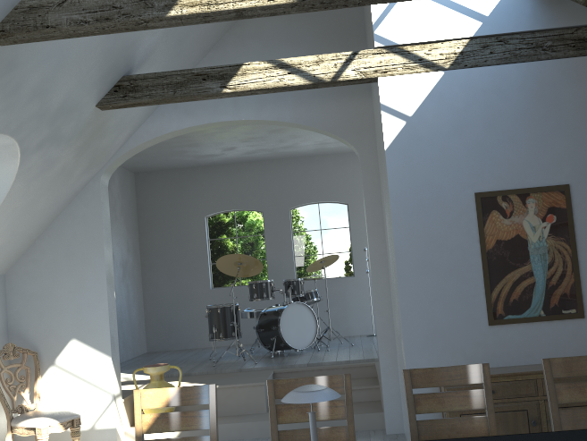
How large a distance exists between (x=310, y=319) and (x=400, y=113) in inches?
189

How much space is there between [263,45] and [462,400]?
4579mm

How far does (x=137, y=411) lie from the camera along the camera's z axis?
14.4 ft

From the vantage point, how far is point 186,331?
12.9 m

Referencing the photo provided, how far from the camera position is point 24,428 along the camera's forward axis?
23.2 feet

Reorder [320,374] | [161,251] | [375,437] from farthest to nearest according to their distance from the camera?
1. [161,251]
2. [320,374]
3. [375,437]

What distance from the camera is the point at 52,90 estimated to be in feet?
18.9

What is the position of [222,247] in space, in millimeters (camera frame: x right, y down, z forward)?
(-1174, 439, 13002)

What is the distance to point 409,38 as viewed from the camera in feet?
21.0

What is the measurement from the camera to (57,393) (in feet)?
25.3

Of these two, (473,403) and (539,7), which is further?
(539,7)

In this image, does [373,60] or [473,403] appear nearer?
[473,403]

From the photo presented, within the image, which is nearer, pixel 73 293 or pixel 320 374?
pixel 73 293

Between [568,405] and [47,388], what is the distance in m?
4.80

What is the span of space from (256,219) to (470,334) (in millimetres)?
7109

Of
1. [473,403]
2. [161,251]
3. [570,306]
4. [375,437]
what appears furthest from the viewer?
[161,251]

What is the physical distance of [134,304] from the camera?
12388 millimetres

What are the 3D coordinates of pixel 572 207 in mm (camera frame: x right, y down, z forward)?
(2186, -99, 6232)

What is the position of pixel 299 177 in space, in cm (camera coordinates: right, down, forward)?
(10, -70, 1288)

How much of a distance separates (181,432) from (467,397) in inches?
169

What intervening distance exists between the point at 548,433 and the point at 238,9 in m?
2.77

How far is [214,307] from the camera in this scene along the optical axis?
10503 mm

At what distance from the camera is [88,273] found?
7765mm
